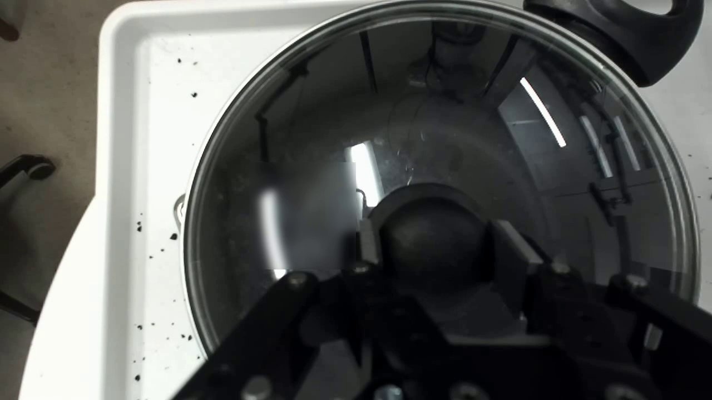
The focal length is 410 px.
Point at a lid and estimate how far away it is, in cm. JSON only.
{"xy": [443, 92], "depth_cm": 21.5}
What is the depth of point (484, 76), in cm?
21.3
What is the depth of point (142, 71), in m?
0.336
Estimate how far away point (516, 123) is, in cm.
20.9
